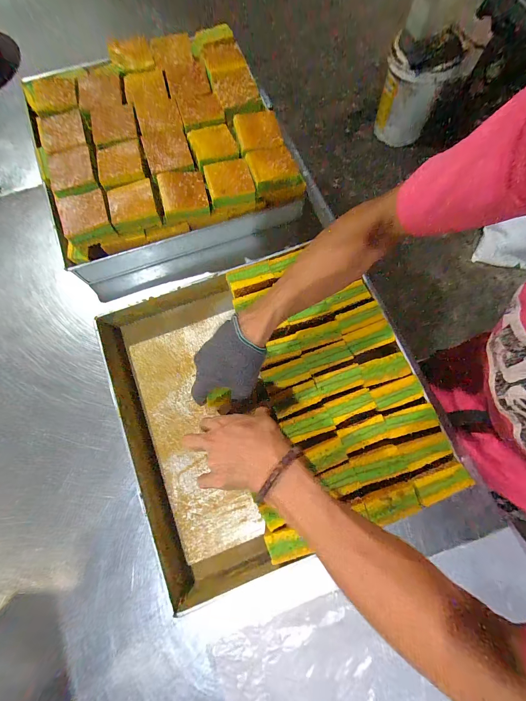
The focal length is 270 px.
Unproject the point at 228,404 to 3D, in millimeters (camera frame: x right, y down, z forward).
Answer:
(-51, 81, 405)

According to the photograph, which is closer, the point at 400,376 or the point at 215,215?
the point at 400,376

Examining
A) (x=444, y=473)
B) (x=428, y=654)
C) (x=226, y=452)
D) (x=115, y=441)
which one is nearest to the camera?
(x=428, y=654)

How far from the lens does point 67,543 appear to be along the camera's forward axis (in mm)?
440

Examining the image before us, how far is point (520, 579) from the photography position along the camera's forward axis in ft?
1.483

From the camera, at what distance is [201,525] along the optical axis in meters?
0.439

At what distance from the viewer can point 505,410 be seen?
12.76 inches

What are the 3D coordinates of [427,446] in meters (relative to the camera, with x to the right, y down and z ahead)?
(0.241, 0.141, 0.401)

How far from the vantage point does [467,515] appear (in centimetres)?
46.0

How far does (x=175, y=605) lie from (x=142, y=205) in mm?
590

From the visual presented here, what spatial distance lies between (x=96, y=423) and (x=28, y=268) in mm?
334

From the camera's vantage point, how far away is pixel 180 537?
0.434 metres

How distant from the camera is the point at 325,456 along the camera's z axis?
39.4 cm

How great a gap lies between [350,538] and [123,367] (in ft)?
1.428

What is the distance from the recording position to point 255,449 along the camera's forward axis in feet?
0.957

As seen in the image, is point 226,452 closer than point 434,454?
Yes

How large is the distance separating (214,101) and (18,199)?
454 millimetres

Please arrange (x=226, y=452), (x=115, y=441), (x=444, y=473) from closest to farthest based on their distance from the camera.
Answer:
(x=226, y=452) < (x=444, y=473) < (x=115, y=441)

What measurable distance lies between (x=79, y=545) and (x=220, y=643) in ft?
0.865

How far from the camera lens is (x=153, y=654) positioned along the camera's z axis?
0.400 metres

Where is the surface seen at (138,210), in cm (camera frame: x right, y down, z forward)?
(-20.3, -22.8, 44.7)

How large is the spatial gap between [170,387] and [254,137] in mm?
471

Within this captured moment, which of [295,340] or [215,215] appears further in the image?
[215,215]
